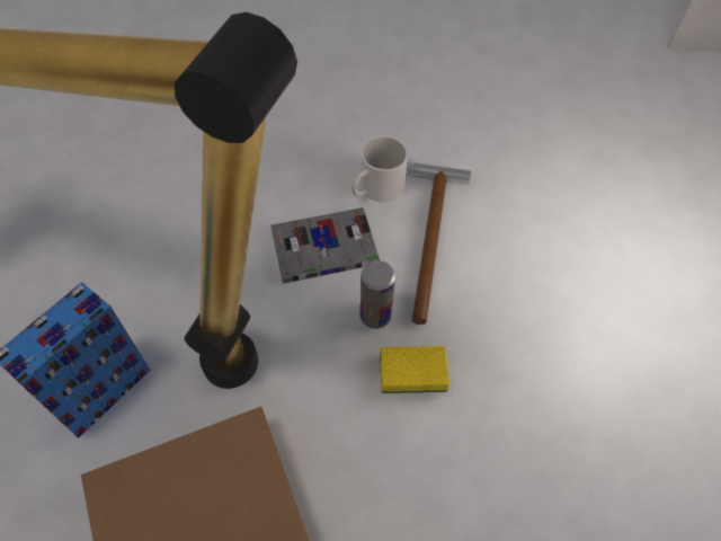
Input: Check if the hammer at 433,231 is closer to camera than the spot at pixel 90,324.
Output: no
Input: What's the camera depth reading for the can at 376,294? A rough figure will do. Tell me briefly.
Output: Maybe 100 centimetres.
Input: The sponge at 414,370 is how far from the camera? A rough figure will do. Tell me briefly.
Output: Somewhere near 103 centimetres.
